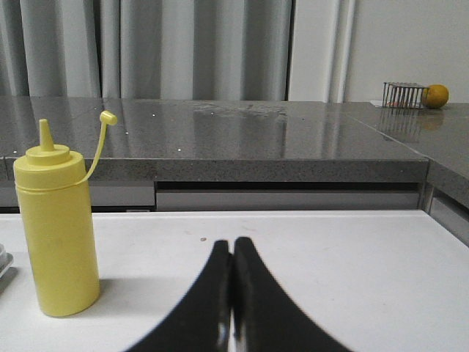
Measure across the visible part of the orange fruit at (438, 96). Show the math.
Actual size ≈ 6.4 cm
Endpoints: (426, 96), (448, 96)
Size in pixels = 448 - 426 = 22 px
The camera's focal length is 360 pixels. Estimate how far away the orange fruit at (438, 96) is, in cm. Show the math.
Depth = focal length × actual size / size in pixels = 360 × 6.4 / 22 = 104.7 cm
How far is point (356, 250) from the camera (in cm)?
51.0
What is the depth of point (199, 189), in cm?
61.6
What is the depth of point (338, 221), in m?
0.595
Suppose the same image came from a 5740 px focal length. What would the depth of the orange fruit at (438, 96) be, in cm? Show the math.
Depth = focal length × actual size / size in pixels = 5740 × 6.4 / 22 = 1669.8 cm
